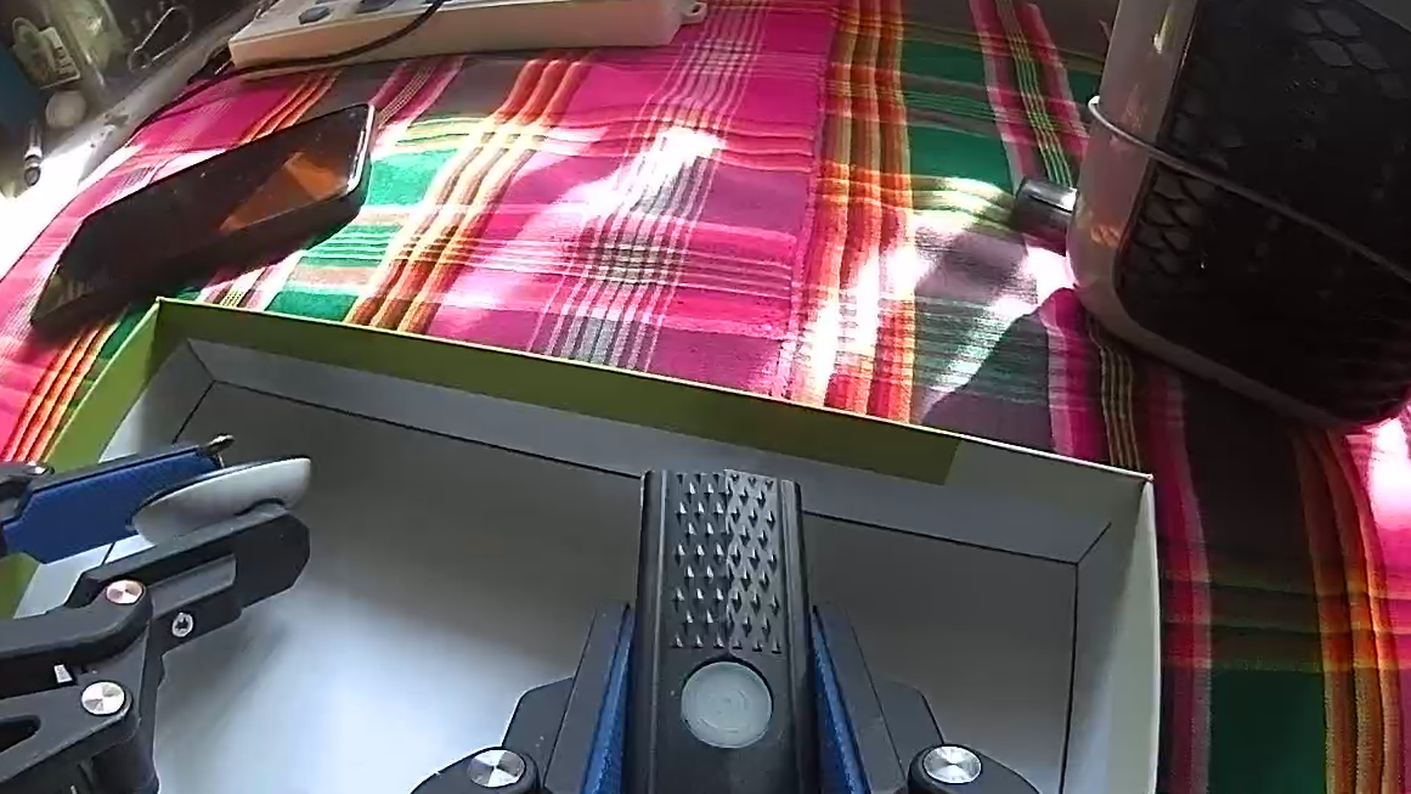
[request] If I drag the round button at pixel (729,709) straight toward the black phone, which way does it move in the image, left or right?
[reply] left
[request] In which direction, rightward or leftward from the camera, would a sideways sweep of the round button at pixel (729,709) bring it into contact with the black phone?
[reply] leftward
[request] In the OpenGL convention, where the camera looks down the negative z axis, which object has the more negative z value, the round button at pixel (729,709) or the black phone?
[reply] the black phone
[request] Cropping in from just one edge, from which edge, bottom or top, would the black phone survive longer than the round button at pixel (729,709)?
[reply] bottom
